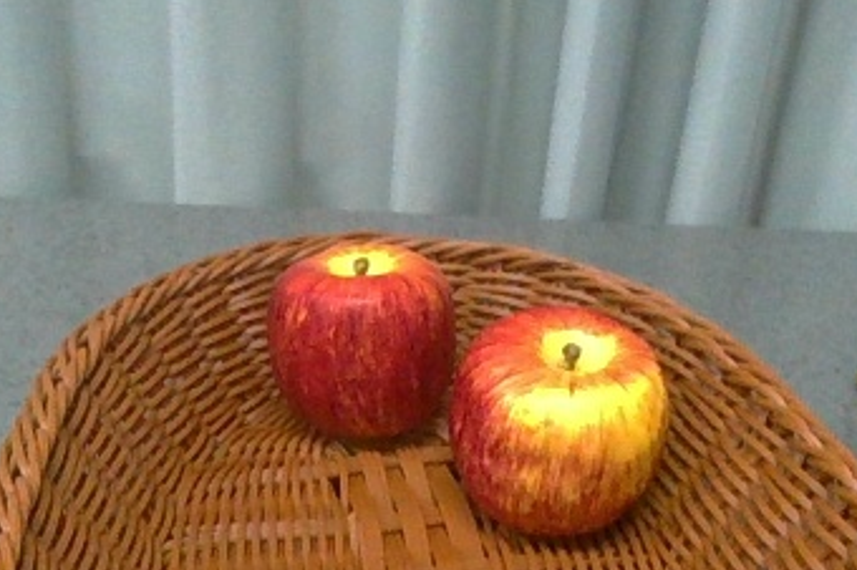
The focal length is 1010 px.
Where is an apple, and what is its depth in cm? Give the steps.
Location: (560, 402)
Edge pixels: (558, 306), (558, 533)
Size in pixels = 533 − 306 = 227 px
True size ≈ 7.5 cm
Distance = focal length × true size / size in pixels = 1010 × 7.5 / 227 = 33.4 cm
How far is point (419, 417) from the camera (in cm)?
36.8
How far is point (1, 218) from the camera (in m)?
0.625
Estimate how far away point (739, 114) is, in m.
0.621
